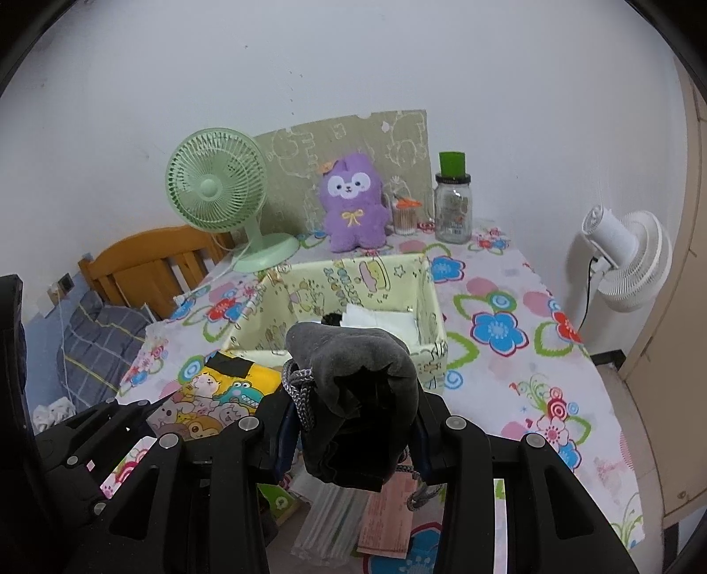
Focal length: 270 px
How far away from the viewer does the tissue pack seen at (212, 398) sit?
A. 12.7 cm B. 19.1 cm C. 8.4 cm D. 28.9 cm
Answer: A
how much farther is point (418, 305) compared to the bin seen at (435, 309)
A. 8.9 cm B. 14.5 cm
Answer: A
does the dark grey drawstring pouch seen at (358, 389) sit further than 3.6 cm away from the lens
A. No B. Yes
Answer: B
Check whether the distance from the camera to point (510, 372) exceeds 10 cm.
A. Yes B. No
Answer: A
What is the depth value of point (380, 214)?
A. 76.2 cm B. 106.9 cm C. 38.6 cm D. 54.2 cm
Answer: D
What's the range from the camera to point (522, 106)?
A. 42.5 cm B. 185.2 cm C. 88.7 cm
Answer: A
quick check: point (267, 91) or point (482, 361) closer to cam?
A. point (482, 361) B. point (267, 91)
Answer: A
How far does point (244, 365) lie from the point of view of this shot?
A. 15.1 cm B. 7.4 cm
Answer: A
